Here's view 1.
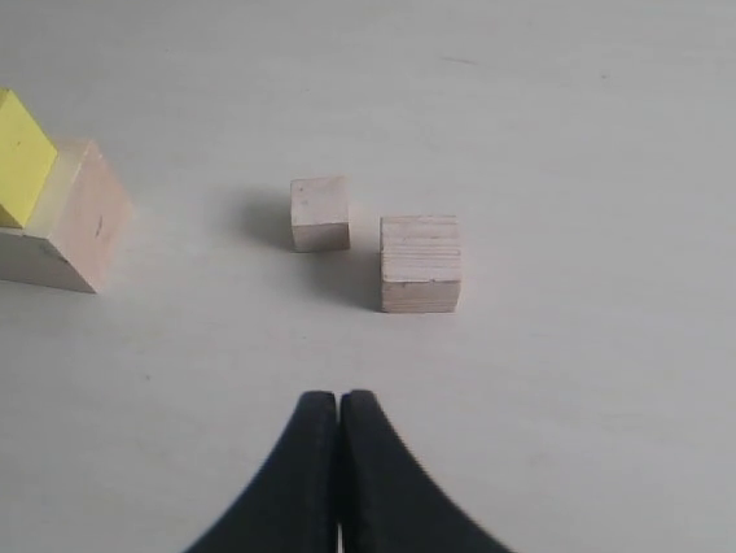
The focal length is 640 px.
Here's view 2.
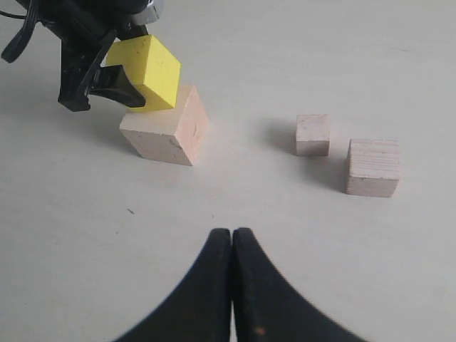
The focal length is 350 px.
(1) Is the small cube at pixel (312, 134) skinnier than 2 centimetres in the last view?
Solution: Nope.
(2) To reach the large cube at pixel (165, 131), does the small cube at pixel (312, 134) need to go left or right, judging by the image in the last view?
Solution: Left.
